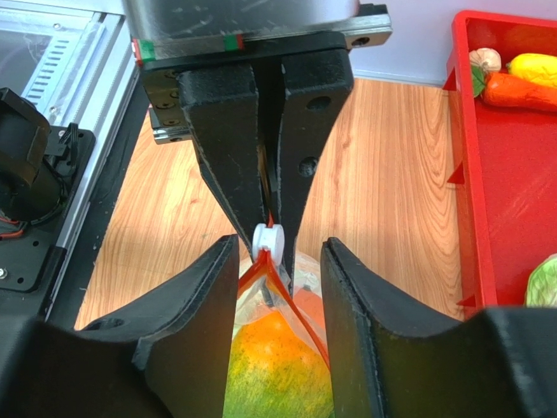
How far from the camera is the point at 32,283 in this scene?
0.411 meters

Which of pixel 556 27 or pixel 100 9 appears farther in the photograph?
pixel 100 9

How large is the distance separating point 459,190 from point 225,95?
1.388ft

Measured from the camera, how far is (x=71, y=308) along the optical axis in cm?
41.9

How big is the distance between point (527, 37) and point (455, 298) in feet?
1.153

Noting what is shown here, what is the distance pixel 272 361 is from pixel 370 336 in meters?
0.148

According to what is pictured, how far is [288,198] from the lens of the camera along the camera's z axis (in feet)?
0.524

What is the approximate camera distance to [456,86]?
0.470m

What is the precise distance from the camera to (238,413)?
0.674ft

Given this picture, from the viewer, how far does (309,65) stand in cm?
11.8

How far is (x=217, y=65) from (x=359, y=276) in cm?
6.9

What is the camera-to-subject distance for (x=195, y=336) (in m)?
0.082

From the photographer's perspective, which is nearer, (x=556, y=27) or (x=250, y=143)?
(x=250, y=143)

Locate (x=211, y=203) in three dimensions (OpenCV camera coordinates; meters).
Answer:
(-0.077, -0.006, 0.469)

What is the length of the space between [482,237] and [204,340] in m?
0.350

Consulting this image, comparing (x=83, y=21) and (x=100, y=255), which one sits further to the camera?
(x=83, y=21)

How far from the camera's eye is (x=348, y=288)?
0.096 meters

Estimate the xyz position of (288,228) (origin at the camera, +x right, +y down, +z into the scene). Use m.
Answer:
(0.004, 0.008, 0.169)

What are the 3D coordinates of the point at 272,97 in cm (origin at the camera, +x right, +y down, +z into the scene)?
(-0.2, -3.7, 13.5)

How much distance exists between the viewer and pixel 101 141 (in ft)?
1.647

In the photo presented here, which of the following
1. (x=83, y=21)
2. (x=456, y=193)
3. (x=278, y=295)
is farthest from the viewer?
(x=83, y=21)

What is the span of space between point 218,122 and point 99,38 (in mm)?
558

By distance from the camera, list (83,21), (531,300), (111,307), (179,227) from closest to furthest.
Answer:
(531,300) < (111,307) < (179,227) < (83,21)
